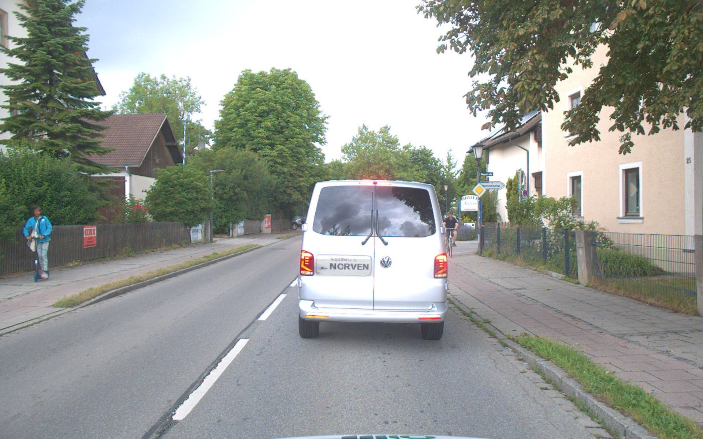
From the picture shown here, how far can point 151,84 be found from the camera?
49.7 meters

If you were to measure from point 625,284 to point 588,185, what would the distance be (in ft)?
31.5

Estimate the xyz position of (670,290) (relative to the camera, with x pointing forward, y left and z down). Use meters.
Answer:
(10.50, -5.57, 1.27)

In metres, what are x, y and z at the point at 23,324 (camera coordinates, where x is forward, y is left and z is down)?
(8.33, 4.70, 1.46)

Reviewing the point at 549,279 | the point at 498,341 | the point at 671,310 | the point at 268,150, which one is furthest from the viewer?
the point at 268,150

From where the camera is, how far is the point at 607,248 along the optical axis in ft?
49.1

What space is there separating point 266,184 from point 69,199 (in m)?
29.4

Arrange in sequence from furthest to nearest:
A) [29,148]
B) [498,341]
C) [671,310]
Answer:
[29,148] → [671,310] → [498,341]

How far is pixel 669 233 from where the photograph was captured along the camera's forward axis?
15.5 m

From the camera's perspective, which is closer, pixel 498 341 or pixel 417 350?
pixel 417 350

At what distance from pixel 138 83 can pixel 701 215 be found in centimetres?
4560

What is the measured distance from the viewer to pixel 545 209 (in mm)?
17130

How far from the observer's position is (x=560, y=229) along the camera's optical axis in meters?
17.0

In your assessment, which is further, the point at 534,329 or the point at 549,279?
the point at 549,279

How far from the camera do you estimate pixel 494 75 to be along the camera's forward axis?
813cm

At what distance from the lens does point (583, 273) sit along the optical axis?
12924mm

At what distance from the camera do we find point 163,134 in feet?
157

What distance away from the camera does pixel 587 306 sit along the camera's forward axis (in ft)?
32.4

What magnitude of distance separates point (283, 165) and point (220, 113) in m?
7.63

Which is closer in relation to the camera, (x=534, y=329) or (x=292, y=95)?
(x=534, y=329)

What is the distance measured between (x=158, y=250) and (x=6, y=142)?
23.4ft

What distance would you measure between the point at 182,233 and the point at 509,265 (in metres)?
15.5

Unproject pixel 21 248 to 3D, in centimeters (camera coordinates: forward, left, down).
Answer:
(1371, 780, 73)
